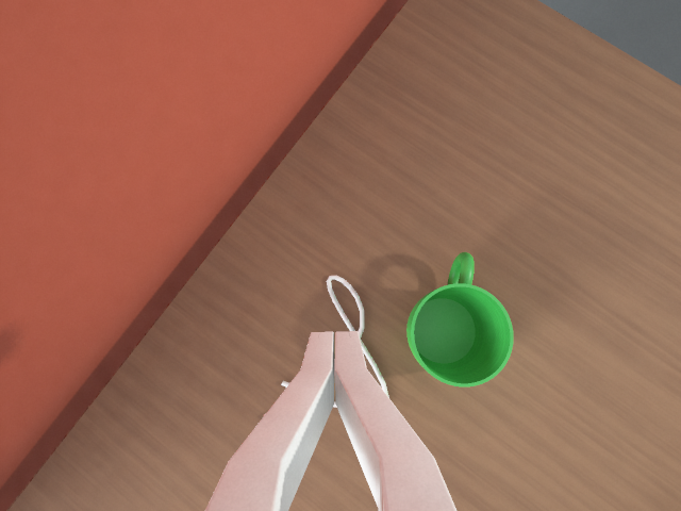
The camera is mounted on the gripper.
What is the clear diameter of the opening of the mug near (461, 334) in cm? 6.8cm
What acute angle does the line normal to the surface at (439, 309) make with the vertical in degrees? 0°
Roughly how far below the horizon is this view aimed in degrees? 82°
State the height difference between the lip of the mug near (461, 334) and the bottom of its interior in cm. 6.2cm
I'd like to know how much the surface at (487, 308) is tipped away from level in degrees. 86°
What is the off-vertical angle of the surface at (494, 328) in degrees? 5°
